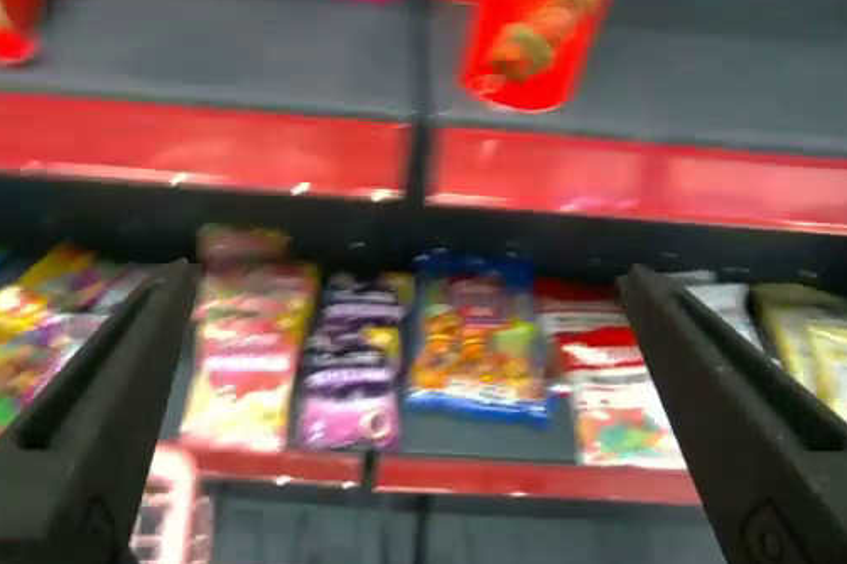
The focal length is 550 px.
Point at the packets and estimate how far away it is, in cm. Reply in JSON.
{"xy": [355, 355], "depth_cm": 66.1}
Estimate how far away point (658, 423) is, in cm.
62.2
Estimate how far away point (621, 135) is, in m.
0.280
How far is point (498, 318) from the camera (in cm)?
68.5
